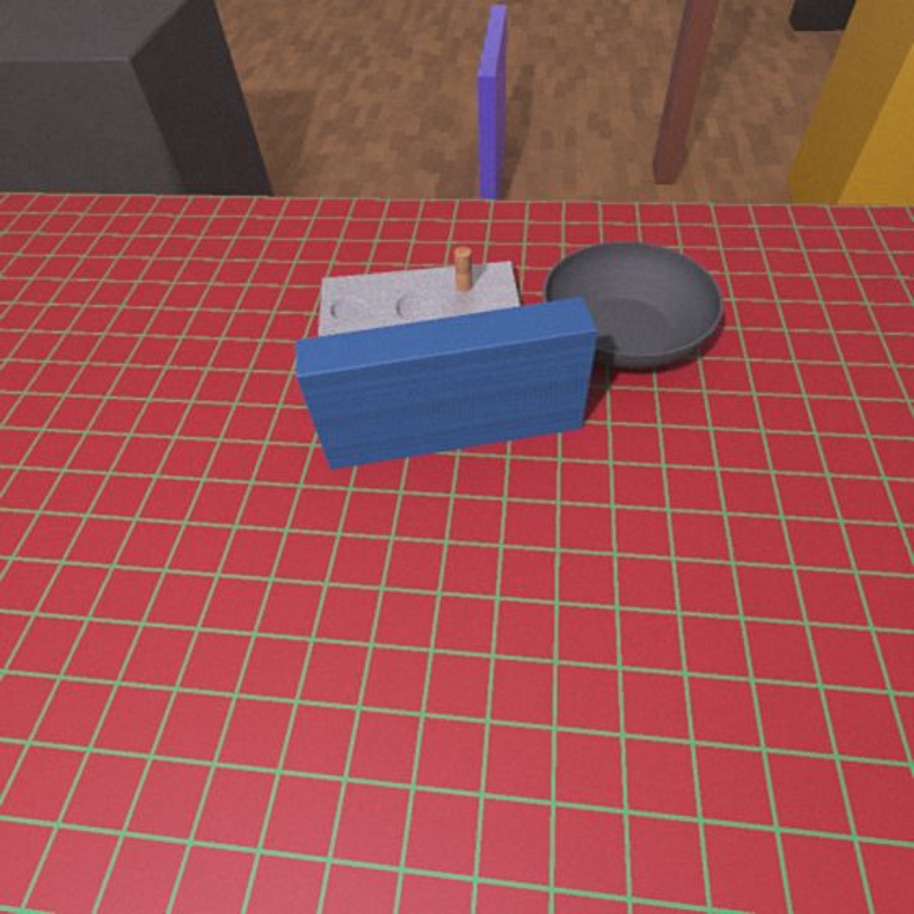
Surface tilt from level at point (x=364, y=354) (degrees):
0 deg
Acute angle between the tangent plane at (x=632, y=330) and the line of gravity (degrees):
90 deg
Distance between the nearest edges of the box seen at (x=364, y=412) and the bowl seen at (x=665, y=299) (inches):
0.5 in
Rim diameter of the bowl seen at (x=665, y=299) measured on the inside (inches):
4.0 in
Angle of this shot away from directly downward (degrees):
37 deg
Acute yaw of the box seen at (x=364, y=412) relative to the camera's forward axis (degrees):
84 deg
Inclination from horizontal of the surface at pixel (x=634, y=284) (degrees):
37 deg
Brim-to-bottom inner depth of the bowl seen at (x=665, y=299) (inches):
1.1 in
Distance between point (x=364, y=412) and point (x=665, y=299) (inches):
8.5 in
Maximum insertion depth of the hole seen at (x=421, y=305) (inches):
0.2 in
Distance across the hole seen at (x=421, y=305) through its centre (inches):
1.3 in
